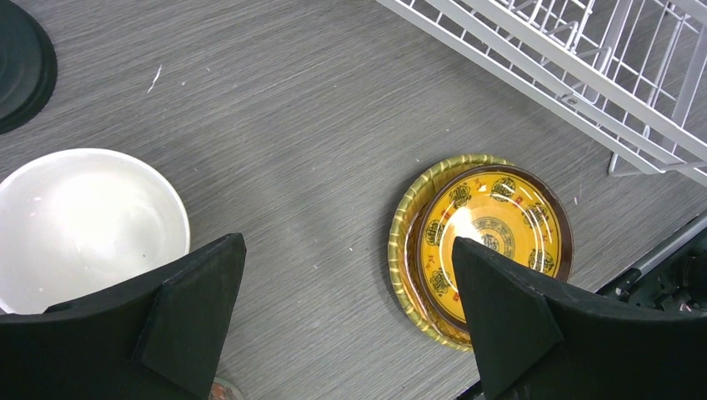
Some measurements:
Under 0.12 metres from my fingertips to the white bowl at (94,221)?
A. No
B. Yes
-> A
